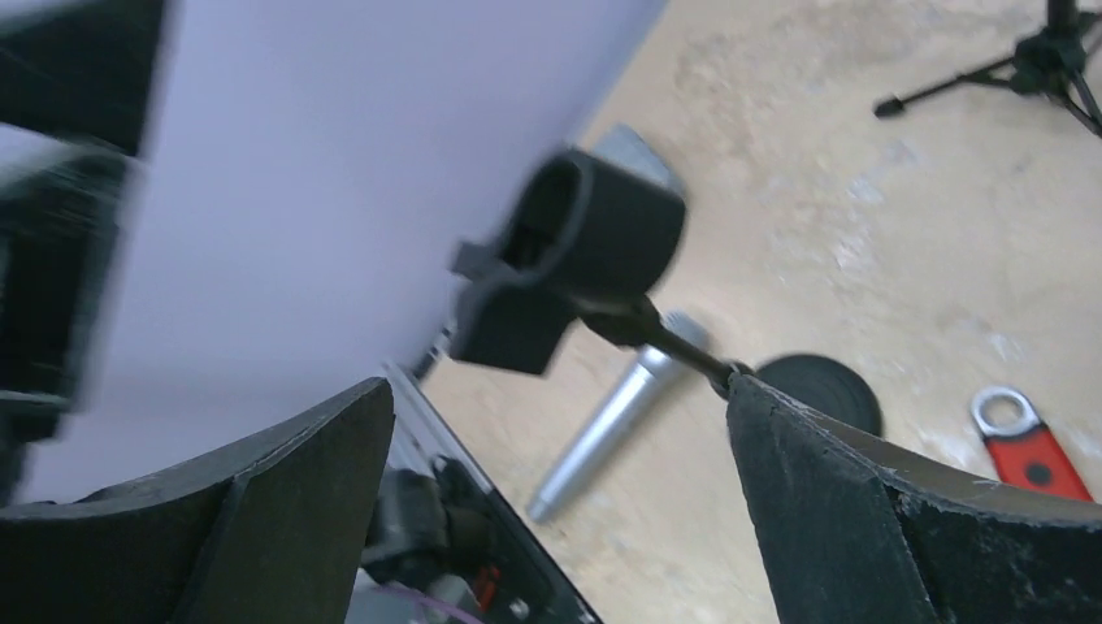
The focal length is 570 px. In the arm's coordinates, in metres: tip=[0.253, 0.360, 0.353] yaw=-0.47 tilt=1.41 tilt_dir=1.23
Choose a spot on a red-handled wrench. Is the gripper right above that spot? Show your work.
Red-handled wrench: at (1035, 467)
Going straight down, the gripper lands at: (861, 566)
Offset right in the image ≈ 0.110 m
Offset up in the image ≈ 0.041 m
Image right, in the arm's axes = (cos(yaw), sin(yaw)) = (cos(-0.47), sin(-0.47)) = (0.892, -0.453)
Image up, in the arm's axes = (-sin(yaw), cos(yaw)) = (0.453, 0.892)
Move = offset right × image right + offset up × image up = 0.110 × (0.892, -0.453) + 0.041 × (0.453, 0.892) = (0.117, -0.013) m
New position = tip + move = (0.253, 0.360) + (0.117, -0.013) = (0.370, 0.347) m
Distance to move = √(0.117² + (-0.013)²) = 0.118 m
Lined up (within 0.02 m)? 0.118 ≥ 0.02, so no
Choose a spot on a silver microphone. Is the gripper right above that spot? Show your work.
Silver microphone: at (655, 369)
Going straight down, the gripper lands at: (861, 566)
Offset right in the image ≈ -0.112 m
Offset up in the image ≈ 0.159 m
Image right, in the arm's axes = (cos(yaw), sin(yaw)) = (cos(-0.47), sin(-0.47)) = (0.892, -0.453)
Image up, in the arm's axes = (-sin(yaw), cos(yaw)) = (0.453, 0.892)
Move = offset right × image right + offset up × image up = -0.112 × (0.892, -0.453) + 0.159 × (0.453, 0.892) = (-0.028, 0.193) m
New position = tip + move = (0.253, 0.360) + (-0.028, 0.193) = (0.225, 0.553) m
Distance to move = √((-0.028)² + 0.193²) = 0.195 m
Lined up (within 0.02 m)? 0.195 ≥ 0.02, so no
